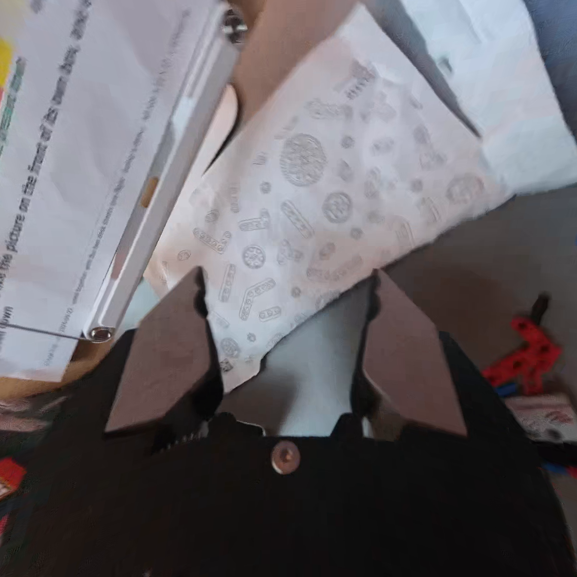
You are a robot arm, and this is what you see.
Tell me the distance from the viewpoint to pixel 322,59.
About 6.2 in
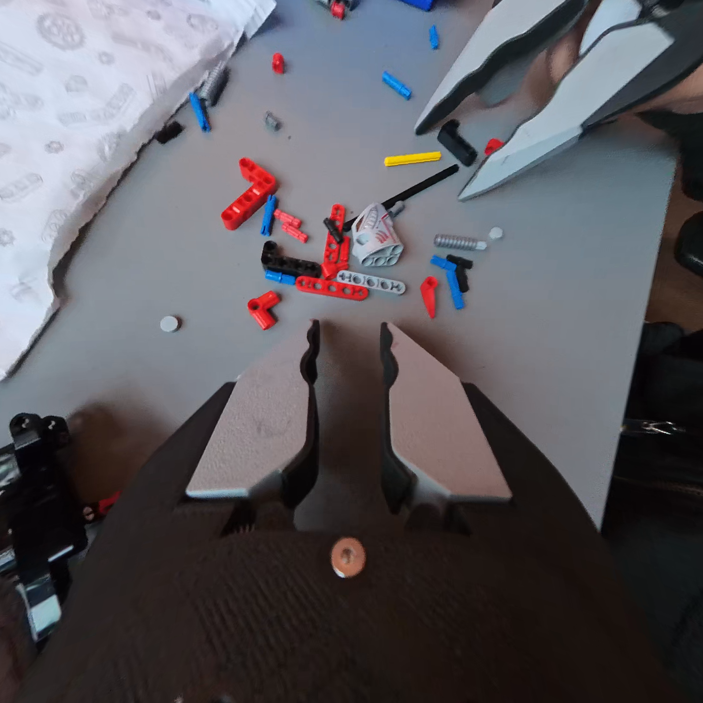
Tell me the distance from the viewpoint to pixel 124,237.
About 6.0 in
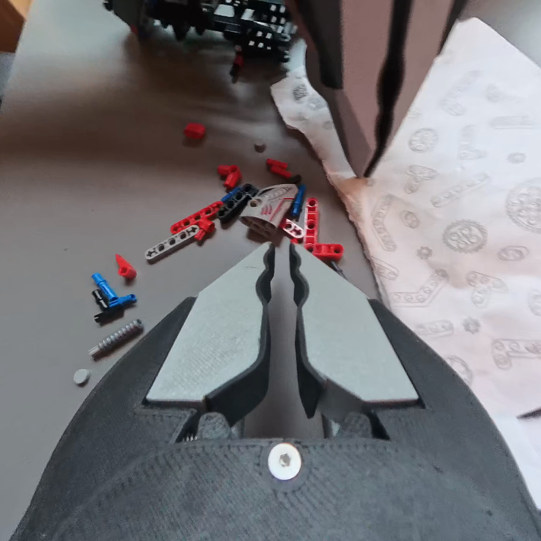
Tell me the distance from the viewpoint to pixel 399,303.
About 5.9 in
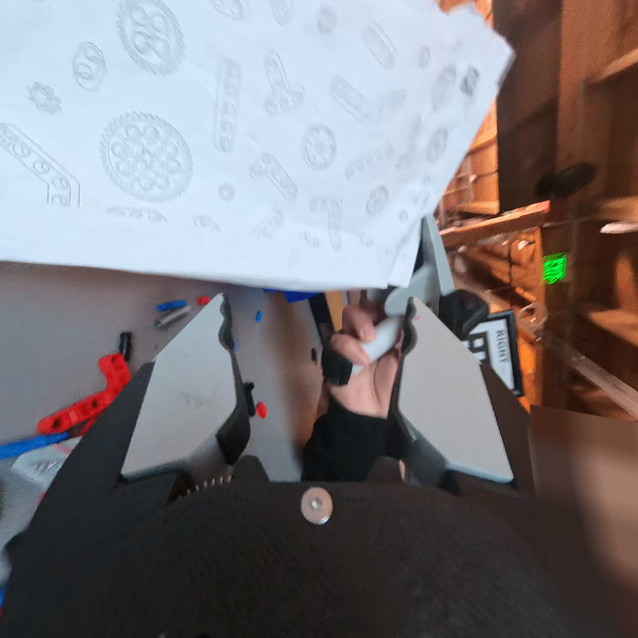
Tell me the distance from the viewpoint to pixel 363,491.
About 2.0 in
